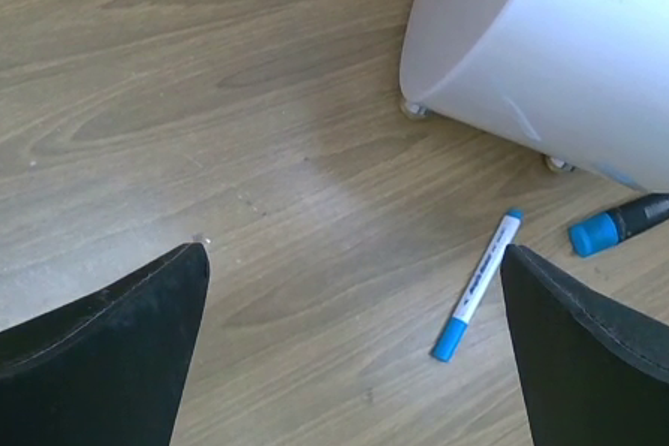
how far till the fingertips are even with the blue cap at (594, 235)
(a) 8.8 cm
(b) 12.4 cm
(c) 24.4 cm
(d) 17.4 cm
(d) 17.4 cm

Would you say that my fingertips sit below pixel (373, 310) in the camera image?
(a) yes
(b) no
(b) no

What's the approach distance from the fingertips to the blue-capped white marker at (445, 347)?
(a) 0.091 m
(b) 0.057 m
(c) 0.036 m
(a) 0.091 m

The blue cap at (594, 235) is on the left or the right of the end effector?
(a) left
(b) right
(b) right

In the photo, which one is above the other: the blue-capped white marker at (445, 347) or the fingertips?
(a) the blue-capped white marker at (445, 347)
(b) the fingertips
(b) the fingertips

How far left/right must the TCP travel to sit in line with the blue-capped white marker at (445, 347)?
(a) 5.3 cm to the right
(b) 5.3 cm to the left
(a) 5.3 cm to the right

